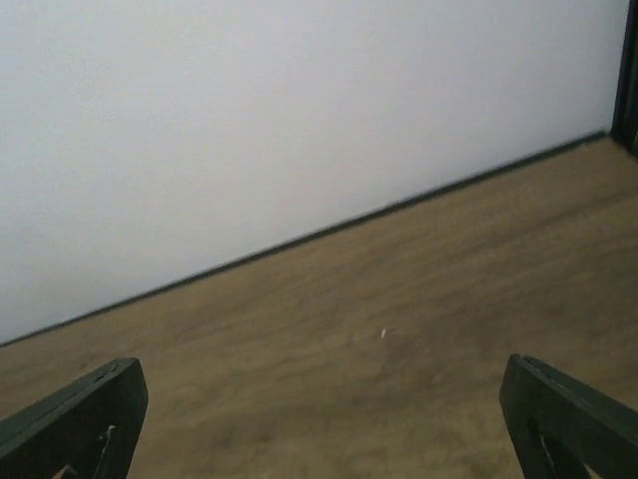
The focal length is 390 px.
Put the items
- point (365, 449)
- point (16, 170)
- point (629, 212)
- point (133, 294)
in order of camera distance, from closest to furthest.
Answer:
point (365, 449) → point (629, 212) → point (16, 170) → point (133, 294)

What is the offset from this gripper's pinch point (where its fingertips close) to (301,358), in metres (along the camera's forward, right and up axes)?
(0.310, -0.018, -0.090)

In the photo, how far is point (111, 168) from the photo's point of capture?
0.471 meters

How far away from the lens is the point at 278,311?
1.520 ft

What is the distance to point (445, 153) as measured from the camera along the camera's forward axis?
489 millimetres

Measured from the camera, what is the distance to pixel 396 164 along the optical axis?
0.495 metres

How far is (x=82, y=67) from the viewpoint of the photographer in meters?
0.392

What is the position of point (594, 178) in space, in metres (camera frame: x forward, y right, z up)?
(0.412, 0.298, 0.066)

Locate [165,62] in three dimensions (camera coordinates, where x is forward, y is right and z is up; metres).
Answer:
(0.394, -0.154, 0.181)

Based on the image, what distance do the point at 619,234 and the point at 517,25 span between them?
23.0cm

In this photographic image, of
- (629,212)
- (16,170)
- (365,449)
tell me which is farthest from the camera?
(16,170)

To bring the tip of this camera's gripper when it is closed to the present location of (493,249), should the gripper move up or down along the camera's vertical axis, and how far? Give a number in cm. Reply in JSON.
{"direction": "up", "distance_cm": 2.4}

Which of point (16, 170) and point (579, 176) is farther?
point (16, 170)

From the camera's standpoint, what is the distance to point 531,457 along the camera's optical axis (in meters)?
0.086

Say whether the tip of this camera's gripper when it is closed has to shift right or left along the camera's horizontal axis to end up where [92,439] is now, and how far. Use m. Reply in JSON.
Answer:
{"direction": "left", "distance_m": 0.049}

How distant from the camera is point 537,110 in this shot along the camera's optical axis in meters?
0.458

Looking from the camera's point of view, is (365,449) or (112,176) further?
(112,176)

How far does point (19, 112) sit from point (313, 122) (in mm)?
321

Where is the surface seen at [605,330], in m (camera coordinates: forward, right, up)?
(0.308, 0.231, -0.073)

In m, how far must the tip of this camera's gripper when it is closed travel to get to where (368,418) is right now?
0.273

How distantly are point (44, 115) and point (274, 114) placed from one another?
25.2cm

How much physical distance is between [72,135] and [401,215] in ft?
1.312

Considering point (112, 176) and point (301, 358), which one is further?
point (112, 176)

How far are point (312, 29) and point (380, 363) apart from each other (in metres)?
0.332

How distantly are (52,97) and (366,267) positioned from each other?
389 millimetres

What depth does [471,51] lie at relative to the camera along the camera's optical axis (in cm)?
40.8

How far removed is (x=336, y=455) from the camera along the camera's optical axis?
1.070 ft
